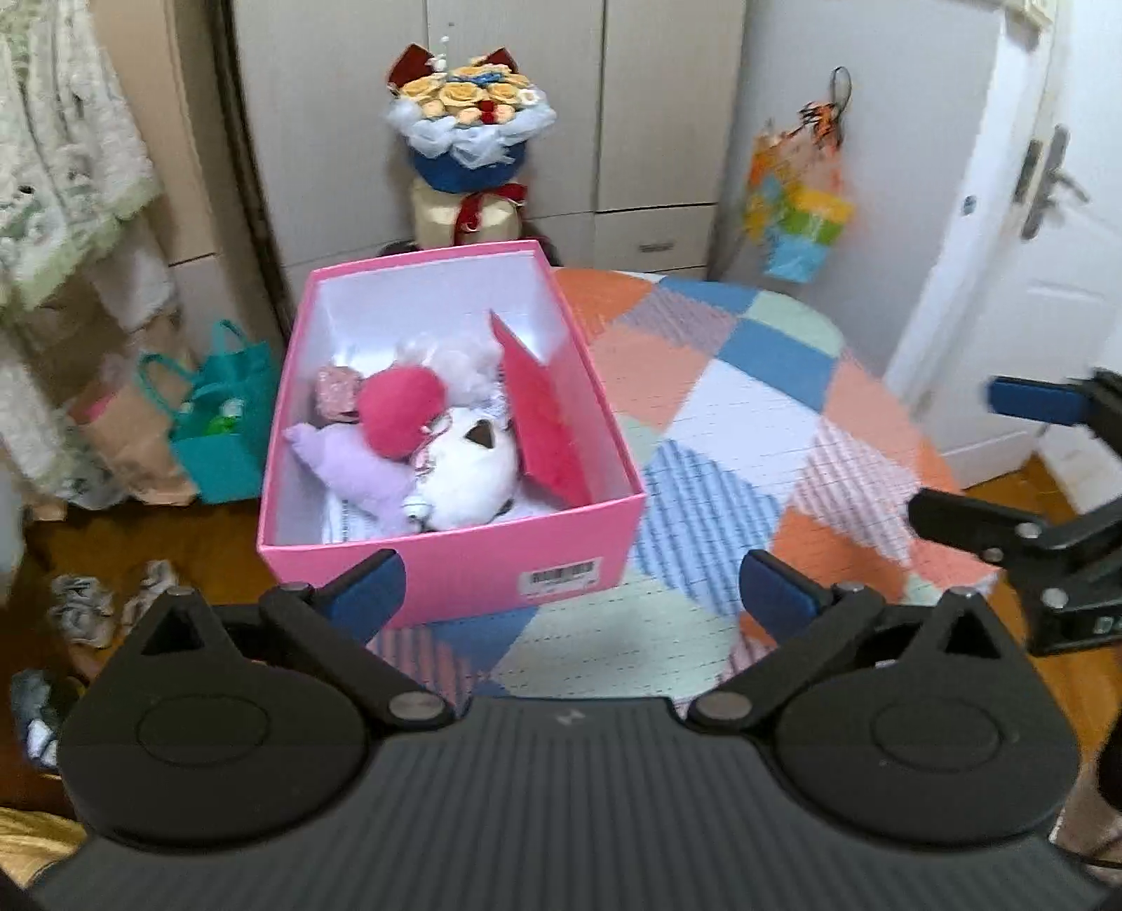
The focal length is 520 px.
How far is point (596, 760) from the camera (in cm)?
4.8
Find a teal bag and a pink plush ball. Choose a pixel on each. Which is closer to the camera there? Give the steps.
Teal bag: at (224, 415), depth ≈ 91.7 cm
Pink plush ball: at (399, 400), depth ≈ 32.1 cm
Compare the depths: 32.1 < 91.7
Closer: pink plush ball
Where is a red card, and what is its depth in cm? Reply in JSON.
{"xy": [543, 434], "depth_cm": 36.8}
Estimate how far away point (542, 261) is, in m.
0.42
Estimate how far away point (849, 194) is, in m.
0.79
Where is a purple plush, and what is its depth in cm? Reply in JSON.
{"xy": [336, 450], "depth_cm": 31.6}
